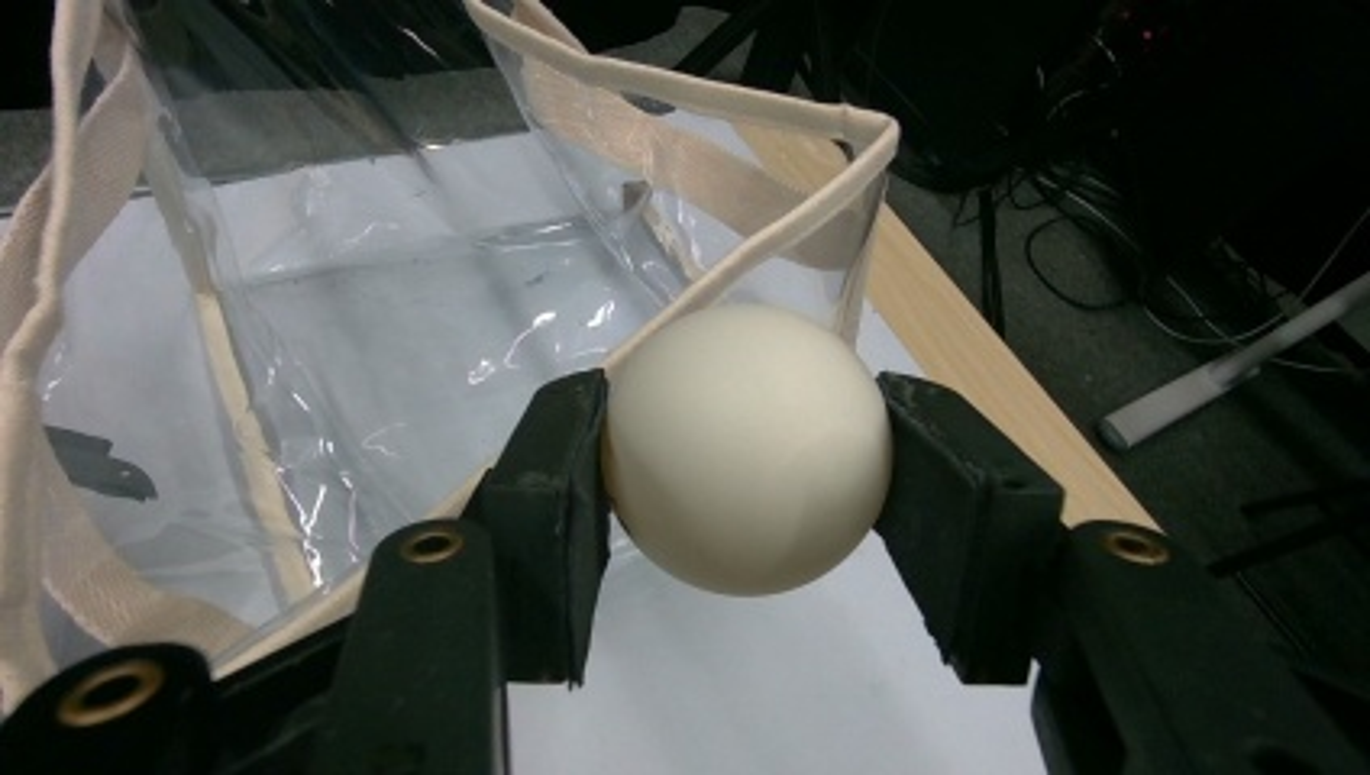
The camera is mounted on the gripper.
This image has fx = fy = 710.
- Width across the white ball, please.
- about 3.6 cm
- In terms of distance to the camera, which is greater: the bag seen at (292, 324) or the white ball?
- the bag
